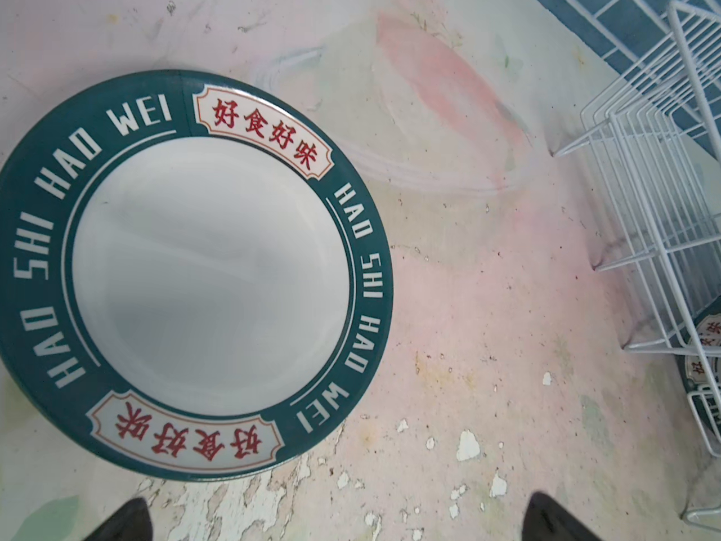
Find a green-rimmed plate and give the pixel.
(183, 275)
